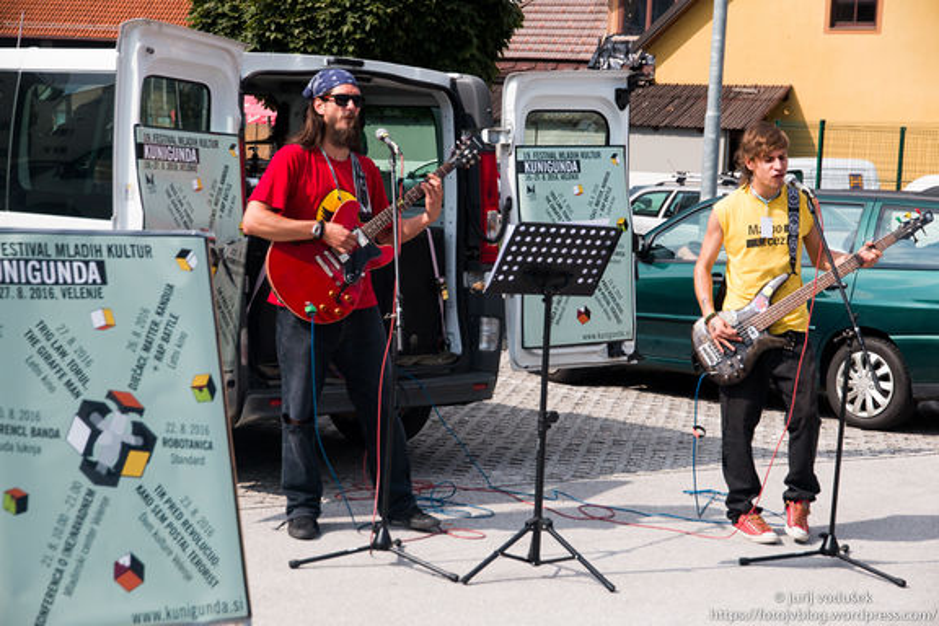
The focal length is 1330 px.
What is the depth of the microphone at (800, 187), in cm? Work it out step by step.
Opposite edges: (785, 179), (816, 198)
Physical size across the line of sight: about 16.3 cm
Apparent size = sqrt((816 - 785)^2 + (198 - 179)^2) = 36 px
Distance = focal length * physical size / apparent size = 1330 * 16.3 / 36 = 602.2 cm
